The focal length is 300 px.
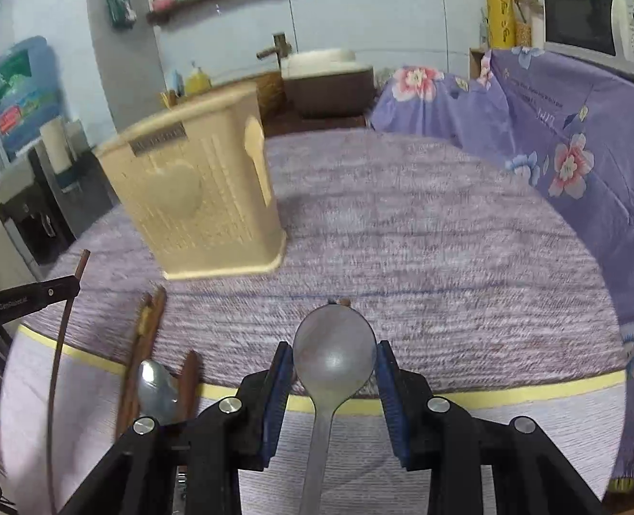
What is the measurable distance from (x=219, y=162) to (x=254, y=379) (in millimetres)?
158

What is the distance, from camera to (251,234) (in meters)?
0.240

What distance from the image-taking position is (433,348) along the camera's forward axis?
0.573 feet

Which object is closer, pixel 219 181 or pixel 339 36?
pixel 219 181

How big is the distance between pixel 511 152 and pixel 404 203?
63.4cm

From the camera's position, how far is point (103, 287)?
297 millimetres

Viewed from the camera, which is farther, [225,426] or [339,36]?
[339,36]

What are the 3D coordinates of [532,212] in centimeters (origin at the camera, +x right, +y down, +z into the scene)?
(24.0, -5.5, 26.4)

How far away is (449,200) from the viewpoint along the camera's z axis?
30.5cm

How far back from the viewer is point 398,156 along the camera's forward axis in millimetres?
415

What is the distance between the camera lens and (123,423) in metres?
0.158

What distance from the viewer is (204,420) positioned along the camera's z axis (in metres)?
0.067

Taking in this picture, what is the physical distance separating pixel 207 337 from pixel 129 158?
0.517ft

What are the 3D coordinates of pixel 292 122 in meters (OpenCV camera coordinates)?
(-0.066, -0.353, 0.713)

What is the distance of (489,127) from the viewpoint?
63.8cm

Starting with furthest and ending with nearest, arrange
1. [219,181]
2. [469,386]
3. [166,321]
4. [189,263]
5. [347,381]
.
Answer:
[189,263], [166,321], [219,181], [469,386], [347,381]

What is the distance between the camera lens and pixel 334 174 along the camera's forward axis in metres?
0.397

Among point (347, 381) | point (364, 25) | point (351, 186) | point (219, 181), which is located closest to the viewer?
point (347, 381)

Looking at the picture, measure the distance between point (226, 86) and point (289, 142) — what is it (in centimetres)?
34.7

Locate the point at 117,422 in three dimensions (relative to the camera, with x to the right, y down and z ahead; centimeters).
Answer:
(-15.5, 12.1, 15.9)

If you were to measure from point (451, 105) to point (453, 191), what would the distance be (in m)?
0.439

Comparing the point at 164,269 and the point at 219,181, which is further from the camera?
the point at 164,269
